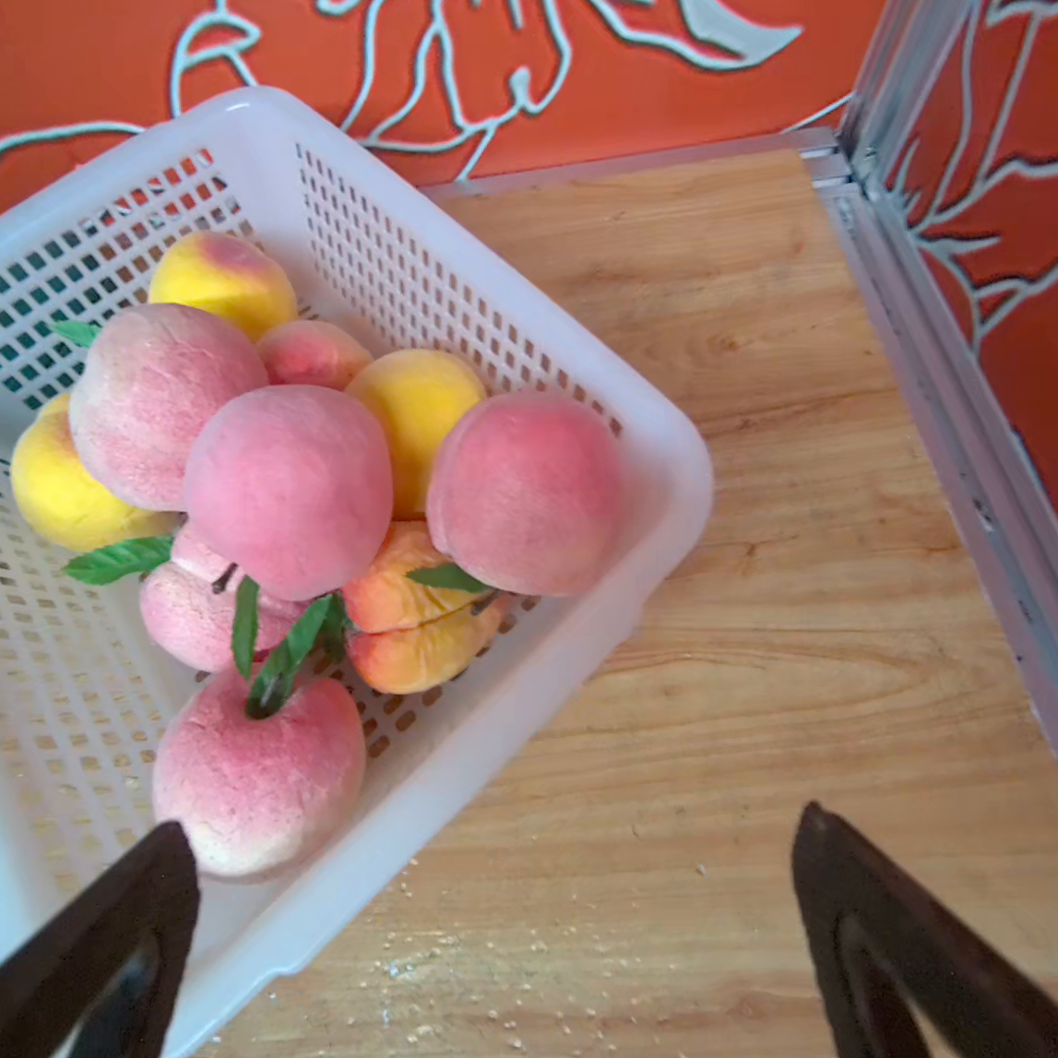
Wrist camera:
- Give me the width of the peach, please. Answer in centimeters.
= 7.1
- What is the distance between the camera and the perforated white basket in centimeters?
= 34.6
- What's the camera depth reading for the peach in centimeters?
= 20.6
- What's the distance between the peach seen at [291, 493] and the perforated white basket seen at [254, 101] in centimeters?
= 25.8
